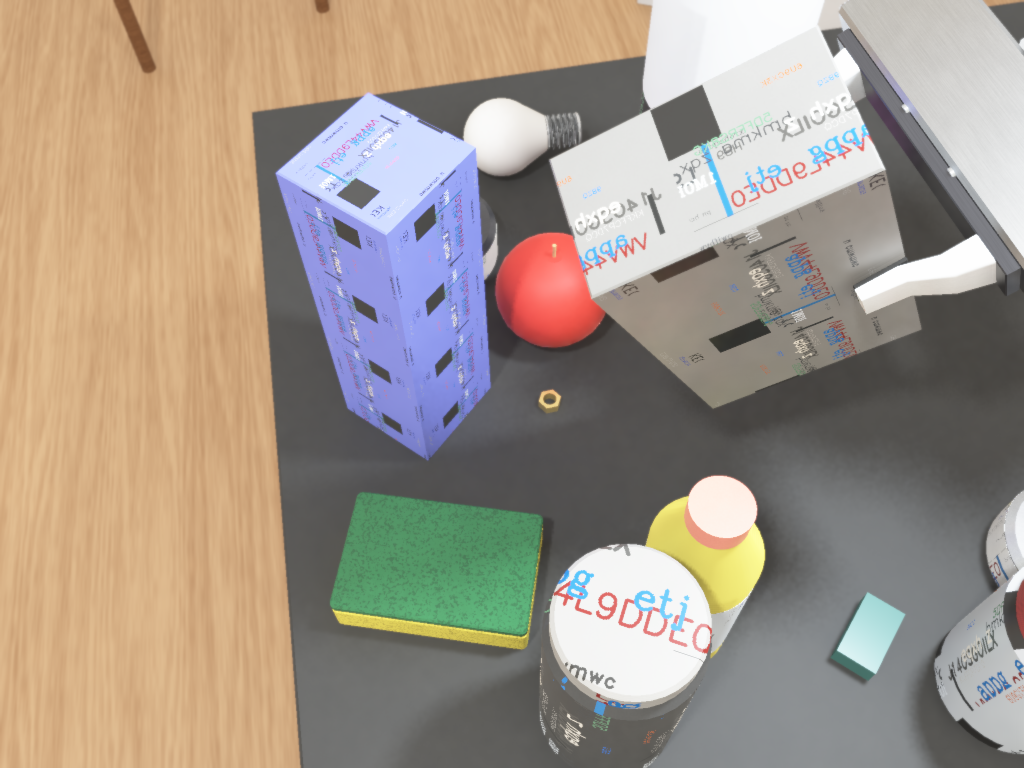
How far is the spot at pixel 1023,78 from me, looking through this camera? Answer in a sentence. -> That's 36.3 centimetres.
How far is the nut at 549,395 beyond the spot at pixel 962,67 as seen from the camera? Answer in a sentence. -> I'd say 25.4 centimetres.
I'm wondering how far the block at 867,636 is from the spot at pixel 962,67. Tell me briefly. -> Straight line: 30.6 centimetres.
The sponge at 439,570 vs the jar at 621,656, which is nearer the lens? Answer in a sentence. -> The jar is nearer the lens.
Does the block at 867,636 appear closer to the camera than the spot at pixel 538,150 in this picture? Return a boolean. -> True
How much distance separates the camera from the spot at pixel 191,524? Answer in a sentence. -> That's 140.0 centimetres.
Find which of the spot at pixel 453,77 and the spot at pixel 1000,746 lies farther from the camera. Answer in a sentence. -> It would be the spot at pixel 453,77.
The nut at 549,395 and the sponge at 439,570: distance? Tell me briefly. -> Estimated: 14.8 centimetres.
